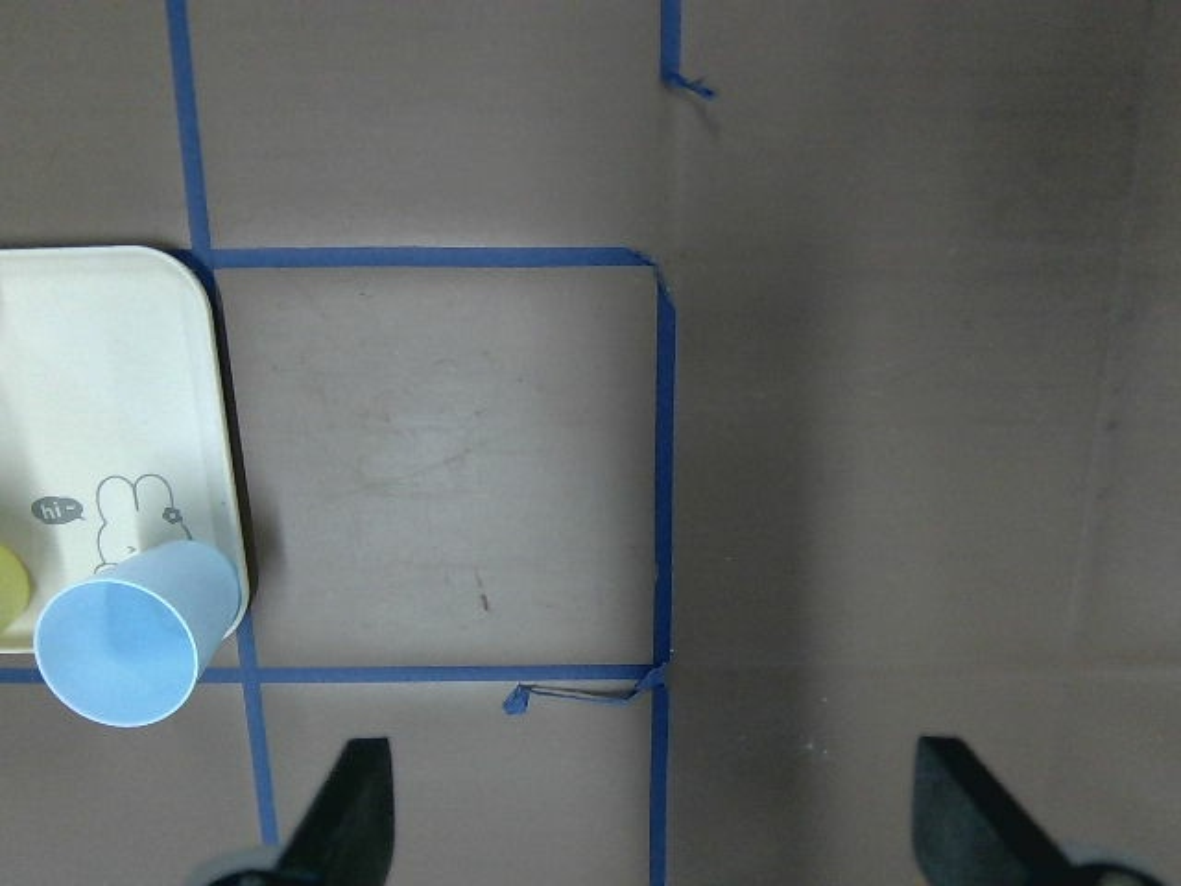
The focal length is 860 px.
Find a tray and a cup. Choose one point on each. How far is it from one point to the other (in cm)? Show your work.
Tray: at (117, 456), depth ≈ 46.4 cm
Cup: at (124, 641), depth ≈ 45.3 cm
Gap in the image plane ≈ 9.8 cm
Depth gap = 46.4 − 45.3 = 1.1 cm
Straight-line distance = √(gap in the image plane² + depth gap²) = √(9.8² + 1.1²) = 9.9 cm
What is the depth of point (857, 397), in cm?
46.2
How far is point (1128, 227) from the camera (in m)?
0.442
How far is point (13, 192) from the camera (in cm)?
43.0
